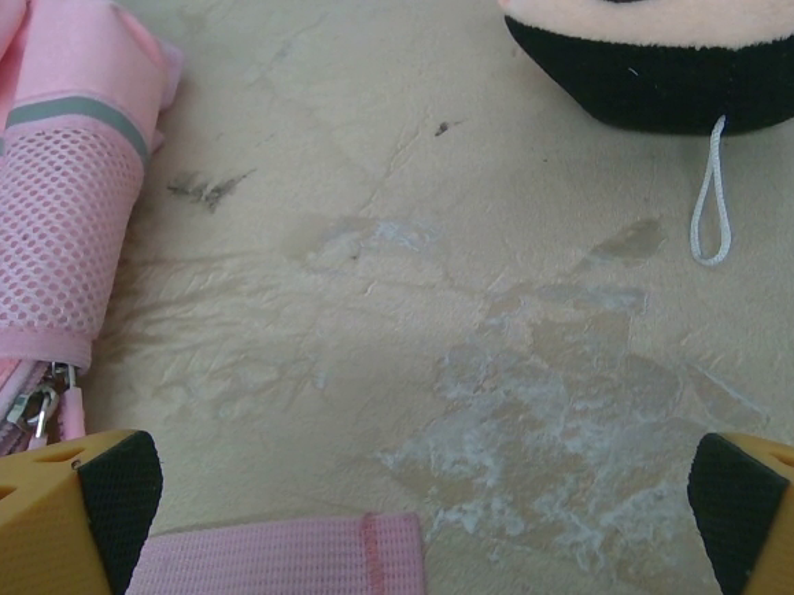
Should the end effector go left or right so it's aligned with the round cartoon-face toy? -> right
How far is the strap at (713, 170) from the end effector fingertips? -> ~14.9 centimeters
Would the gripper still be short of the round cartoon-face toy after advancing 20 centimeters in the direction it points? Return a boolean. -> false
